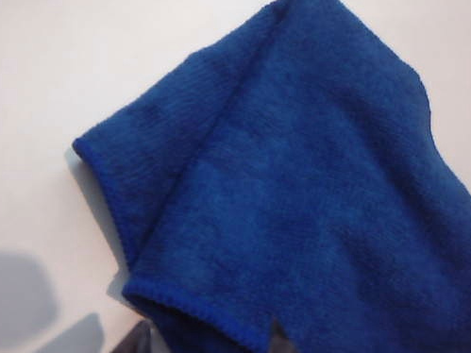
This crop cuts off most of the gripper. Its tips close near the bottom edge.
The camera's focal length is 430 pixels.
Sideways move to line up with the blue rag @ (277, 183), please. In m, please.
The left/right gap between the gripper fingers and the blue rag @ (277, 183) measures 0.019 m right.
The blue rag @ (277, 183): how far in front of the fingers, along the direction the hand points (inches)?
Moving straight along its axis, the tool tip reaches the level of the blue rag @ (277, 183) after 2.9 in.
